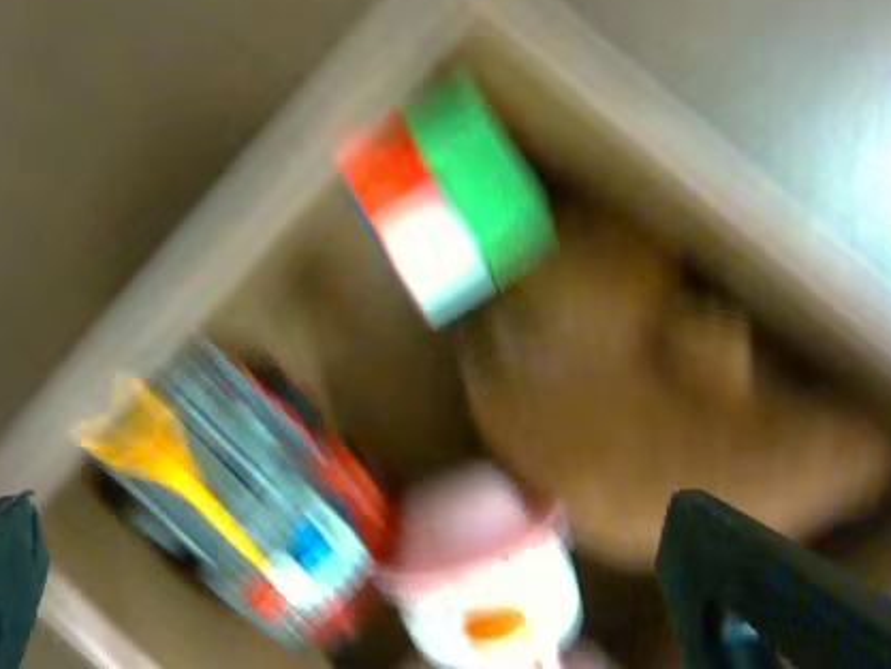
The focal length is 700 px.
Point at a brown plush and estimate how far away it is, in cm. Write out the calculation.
Location: (627, 402)
Opposite edges: (576, 533), (747, 322)
Size in the image = sqrt((747 - 576)^2 + (533 - 322)^2) = 272 px
Physical size ≈ 7.8 cm
Distance from the camera = focal length * physical size / size in the image = 700 * 7.8 / 272 = 20.1 cm
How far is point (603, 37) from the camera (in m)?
0.272
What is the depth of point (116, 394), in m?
0.193
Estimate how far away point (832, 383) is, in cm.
19.7
